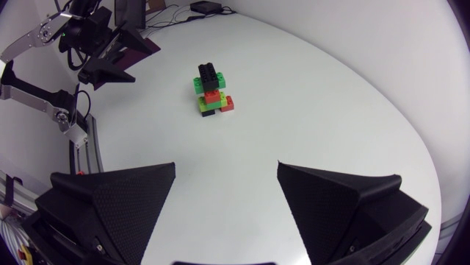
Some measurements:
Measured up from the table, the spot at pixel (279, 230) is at 0.0cm.
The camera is 31.3cm above the table.
